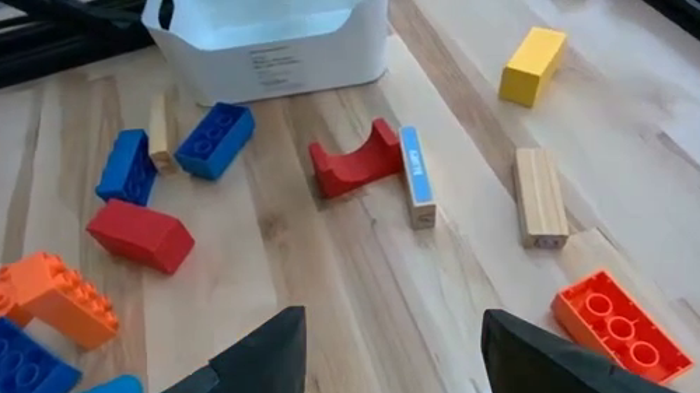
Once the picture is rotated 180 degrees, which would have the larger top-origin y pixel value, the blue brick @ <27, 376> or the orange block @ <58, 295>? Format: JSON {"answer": "the orange block"}
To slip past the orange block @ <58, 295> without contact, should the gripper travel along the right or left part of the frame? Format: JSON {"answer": "right"}
